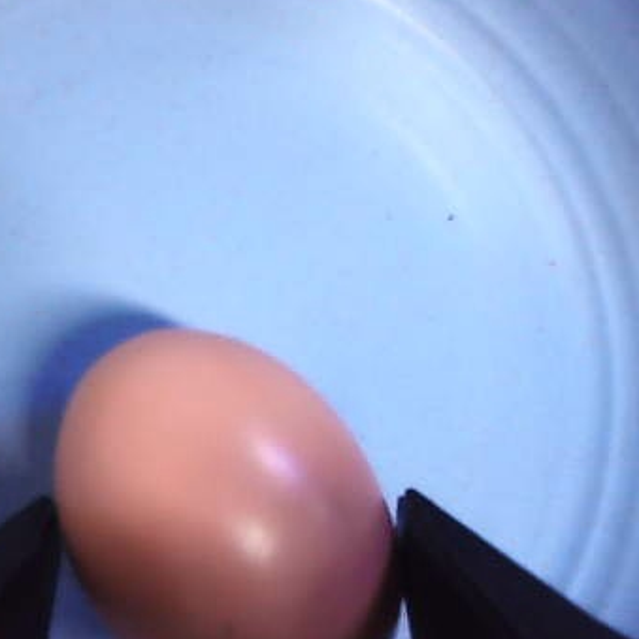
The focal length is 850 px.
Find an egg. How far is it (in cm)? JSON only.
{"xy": [227, 526], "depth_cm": 10.0}
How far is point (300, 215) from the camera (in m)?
0.170
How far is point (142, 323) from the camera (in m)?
0.156
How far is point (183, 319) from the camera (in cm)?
15.9
